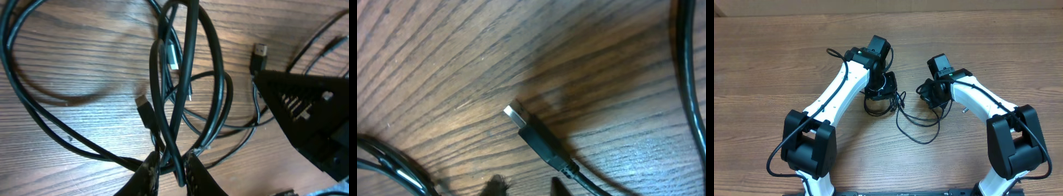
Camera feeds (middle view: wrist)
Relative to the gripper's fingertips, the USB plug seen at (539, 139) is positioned 4mm to the right, 14mm up and 17mm forward.
